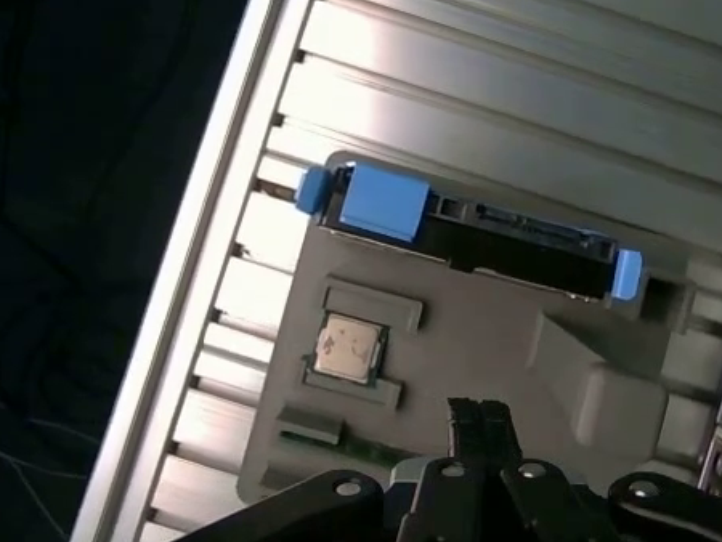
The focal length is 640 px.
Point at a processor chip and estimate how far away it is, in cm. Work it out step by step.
Position in the image: (347, 351)
Opposite edges: (318, 341), (379, 356)
Span in pixels = √((379 − 318)² + (356 − 341)²) = 63 px
Actual span ≈ 3.5 cm
Distance = focal length × actual span ÷ span in pixels = 640 × 3.5 ÷ 63 = 35.6 cm
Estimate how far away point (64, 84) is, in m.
1.176
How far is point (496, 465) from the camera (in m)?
0.117
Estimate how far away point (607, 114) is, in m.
0.378
